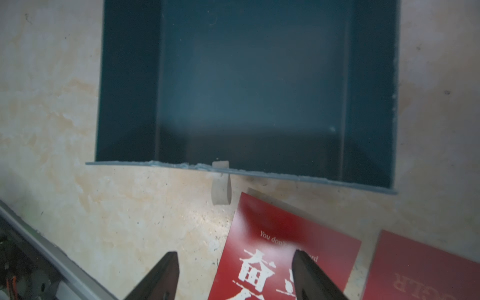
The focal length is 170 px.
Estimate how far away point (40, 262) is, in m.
0.214
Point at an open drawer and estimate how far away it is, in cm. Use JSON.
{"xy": [246, 78], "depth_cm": 15.1}
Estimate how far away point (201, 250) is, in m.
0.162
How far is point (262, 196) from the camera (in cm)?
14.7
